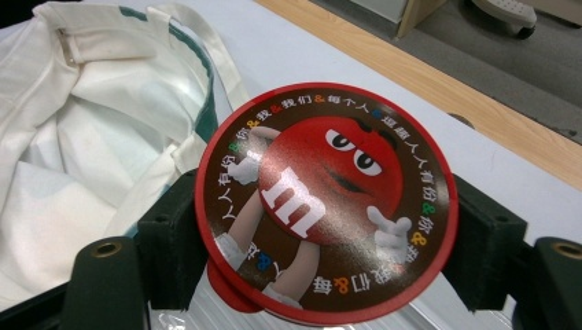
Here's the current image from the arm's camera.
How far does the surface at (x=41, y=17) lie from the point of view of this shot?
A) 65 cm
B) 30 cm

B

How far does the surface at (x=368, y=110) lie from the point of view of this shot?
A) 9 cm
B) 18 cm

A

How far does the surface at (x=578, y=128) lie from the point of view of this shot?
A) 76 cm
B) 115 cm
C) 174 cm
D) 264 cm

B

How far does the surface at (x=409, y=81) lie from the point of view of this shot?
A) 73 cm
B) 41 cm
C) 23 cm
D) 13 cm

B

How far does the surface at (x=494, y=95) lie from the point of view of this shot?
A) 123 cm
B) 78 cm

A

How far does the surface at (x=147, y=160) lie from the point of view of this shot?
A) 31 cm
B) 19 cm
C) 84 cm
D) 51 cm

A

